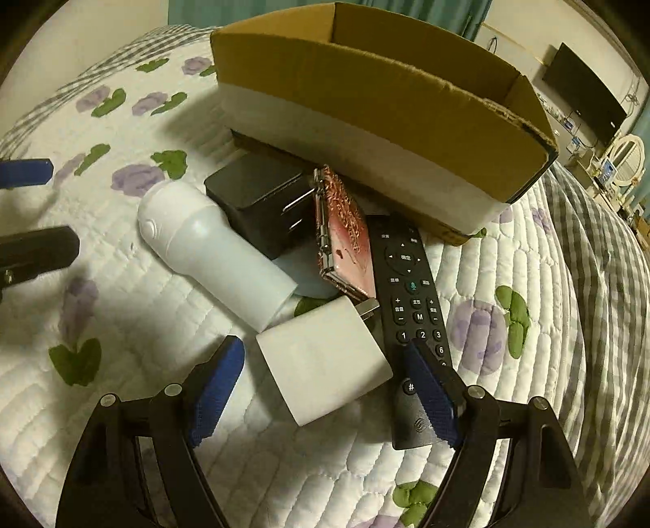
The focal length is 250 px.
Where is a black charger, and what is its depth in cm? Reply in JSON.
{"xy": [254, 199], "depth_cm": 10.8}
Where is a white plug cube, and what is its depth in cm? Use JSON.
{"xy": [323, 359], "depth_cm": 10.8}
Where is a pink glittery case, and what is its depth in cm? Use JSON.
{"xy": [346, 236], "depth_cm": 12.2}
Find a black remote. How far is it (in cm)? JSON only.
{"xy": [412, 301], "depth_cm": 13.3}
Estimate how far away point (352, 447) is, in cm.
10.3
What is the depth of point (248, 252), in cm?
11.6
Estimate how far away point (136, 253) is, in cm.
11.6
